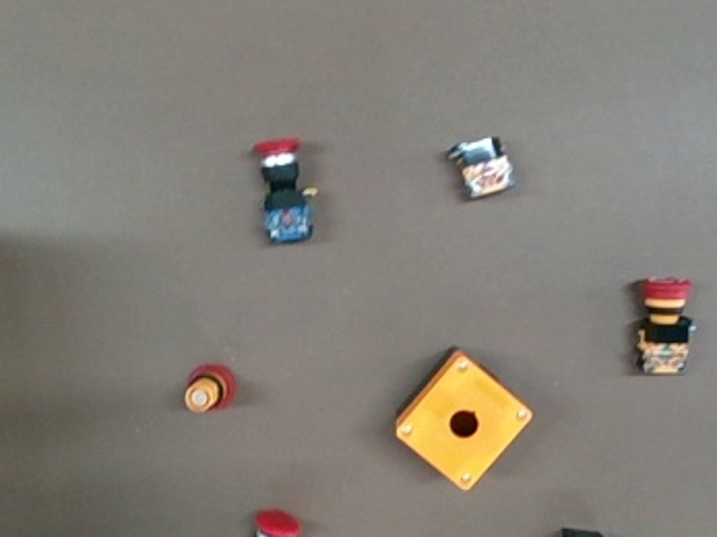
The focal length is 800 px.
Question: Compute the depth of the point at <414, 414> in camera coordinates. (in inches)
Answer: Approximately 23.4 in.

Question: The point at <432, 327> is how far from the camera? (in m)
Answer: Estimated at 0.655 m.

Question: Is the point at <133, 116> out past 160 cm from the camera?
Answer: Nope.

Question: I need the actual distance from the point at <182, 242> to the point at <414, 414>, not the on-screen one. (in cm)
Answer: Roughly 23.5 cm in a straight line.

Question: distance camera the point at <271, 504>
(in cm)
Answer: It's about 66.5 cm away.

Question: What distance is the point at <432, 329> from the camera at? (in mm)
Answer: Roughly 655 mm from the viewpoint.

